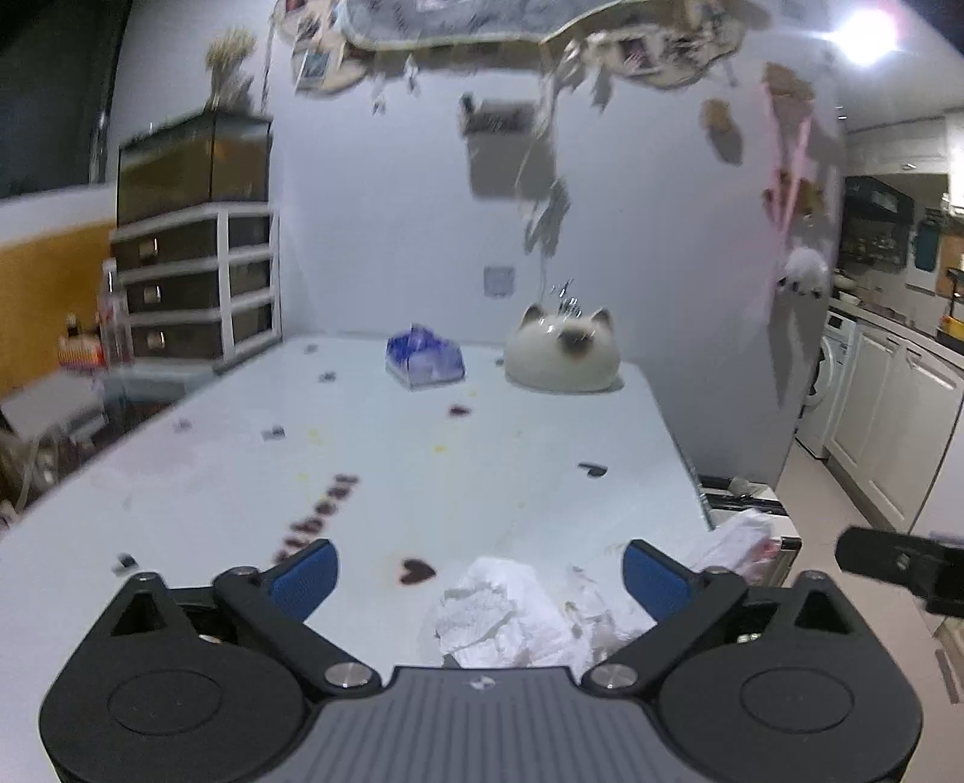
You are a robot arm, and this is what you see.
(1) The fish tank stays where it is. Does the cream cat-shaped dish at [563, 355] need to move up or down in the image to get there?
Solution: Up.
(2) Does the cream cat-shaped dish at [563, 355] have a width below 25 cm? (yes/no)
Solution: Yes.
(3) Getting the fish tank to the blue tissue pack means moving it which way on screen, right or left?
Solution: Right.
(4) In the photo, is the fish tank right or left of the cream cat-shaped dish at [563, 355]?
Solution: Left.
(5) The blue tissue pack remains still. In the picture, must the fish tank travel down or up to get to it?
Solution: Down.
